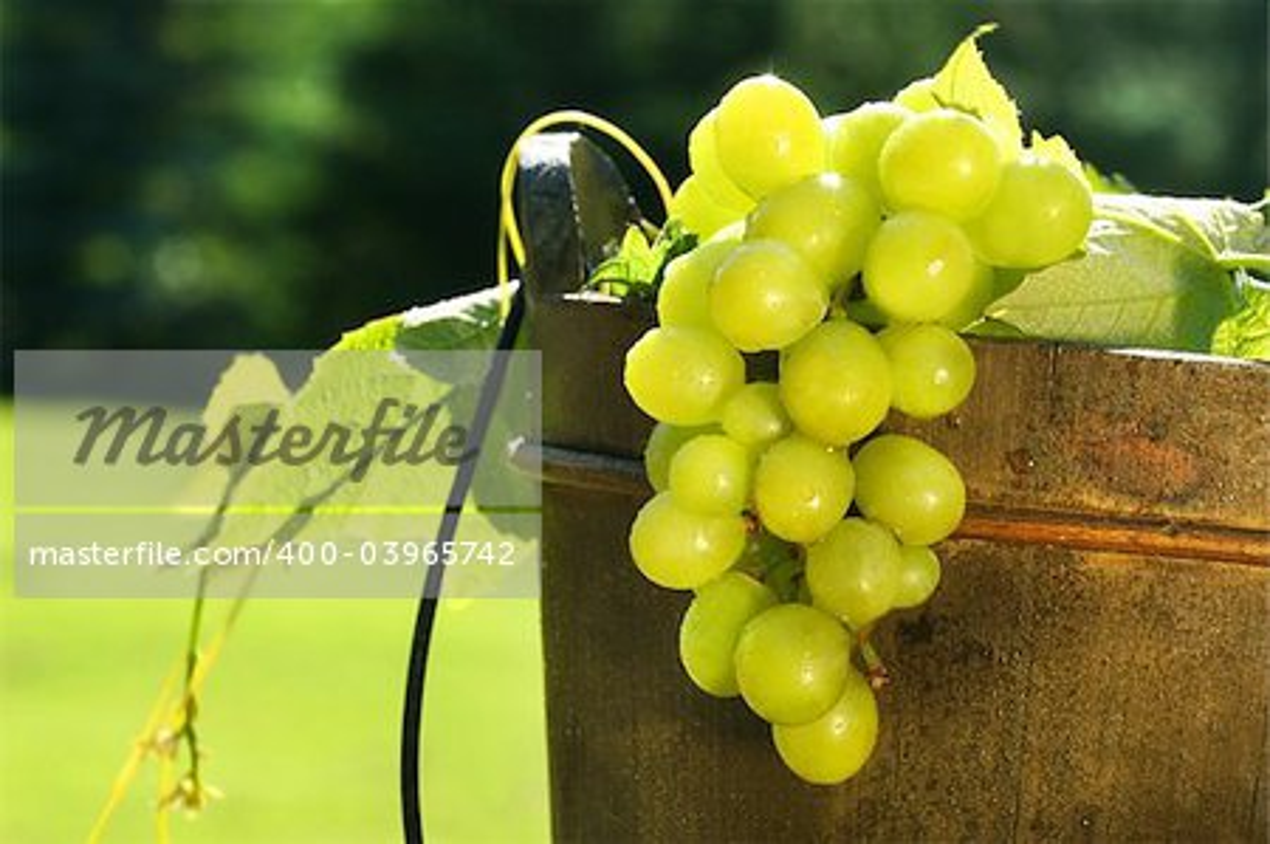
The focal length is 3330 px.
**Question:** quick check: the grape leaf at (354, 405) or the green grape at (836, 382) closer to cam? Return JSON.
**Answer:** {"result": "green grape"}

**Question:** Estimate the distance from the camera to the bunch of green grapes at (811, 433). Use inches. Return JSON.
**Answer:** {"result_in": 23}

